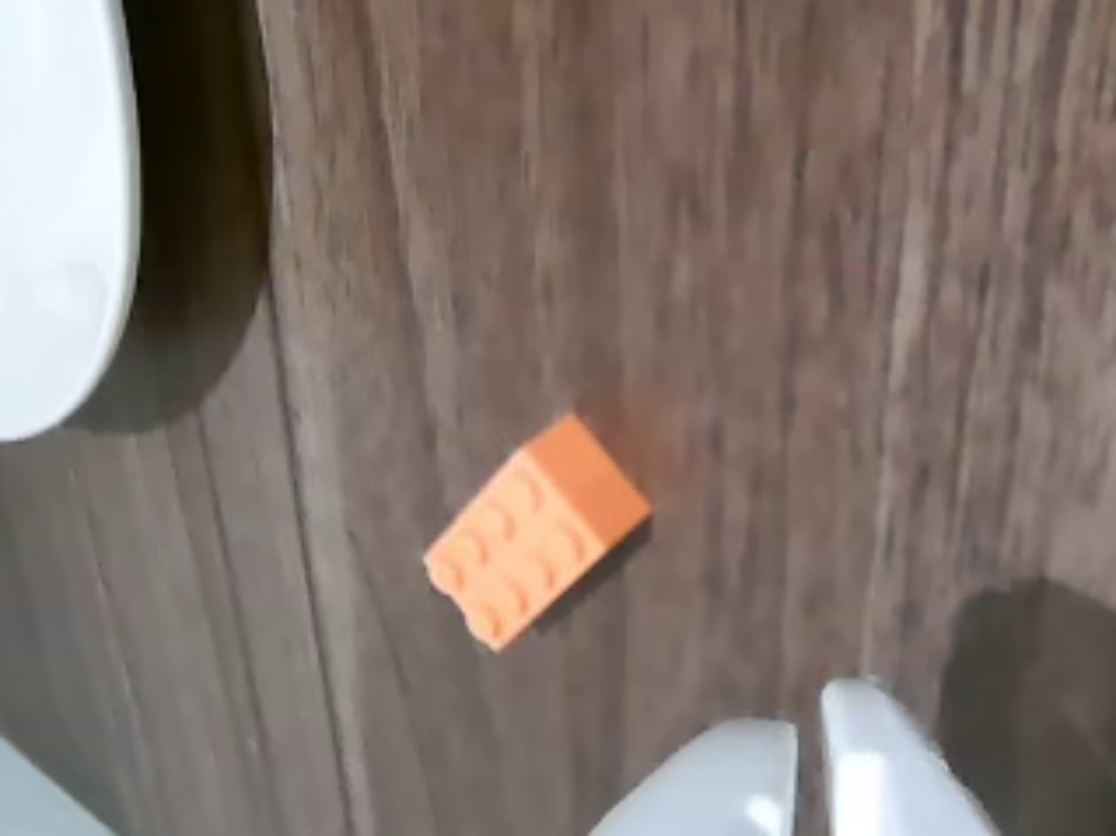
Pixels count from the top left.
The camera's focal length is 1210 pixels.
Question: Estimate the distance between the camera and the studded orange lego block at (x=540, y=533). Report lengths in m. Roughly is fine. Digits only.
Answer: 0.14

